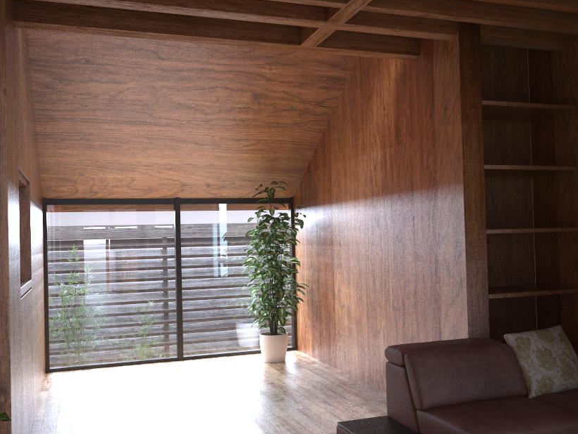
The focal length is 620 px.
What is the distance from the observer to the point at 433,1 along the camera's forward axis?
3258 mm

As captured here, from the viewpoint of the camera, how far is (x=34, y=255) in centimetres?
446

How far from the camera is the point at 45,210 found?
222 inches

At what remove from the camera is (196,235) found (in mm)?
6086

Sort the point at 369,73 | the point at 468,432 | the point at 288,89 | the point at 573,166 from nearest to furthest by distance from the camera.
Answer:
1. the point at 468,432
2. the point at 573,166
3. the point at 369,73
4. the point at 288,89

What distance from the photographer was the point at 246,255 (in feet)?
20.5

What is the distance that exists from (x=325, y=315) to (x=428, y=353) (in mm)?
2537

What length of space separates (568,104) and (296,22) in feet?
6.06

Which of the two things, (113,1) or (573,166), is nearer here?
(113,1)

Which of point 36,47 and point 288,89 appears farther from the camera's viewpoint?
point 288,89

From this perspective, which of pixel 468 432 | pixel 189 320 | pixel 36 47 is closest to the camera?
pixel 468 432

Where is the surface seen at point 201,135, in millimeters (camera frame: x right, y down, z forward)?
(-743, -689, 5322)

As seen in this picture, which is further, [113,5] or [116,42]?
[116,42]

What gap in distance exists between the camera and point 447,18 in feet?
10.9

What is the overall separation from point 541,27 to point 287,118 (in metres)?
2.35

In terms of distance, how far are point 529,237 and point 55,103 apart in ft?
11.7

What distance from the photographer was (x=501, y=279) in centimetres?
412

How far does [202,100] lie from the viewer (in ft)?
16.3

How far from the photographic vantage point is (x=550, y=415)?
2760 mm

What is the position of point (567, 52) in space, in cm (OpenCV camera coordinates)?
(176, -104, 391)

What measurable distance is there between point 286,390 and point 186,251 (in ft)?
6.40

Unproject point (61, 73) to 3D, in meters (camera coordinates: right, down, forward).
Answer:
(-1.62, -1.02, 4.48)

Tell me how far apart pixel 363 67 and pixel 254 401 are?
8.58 feet
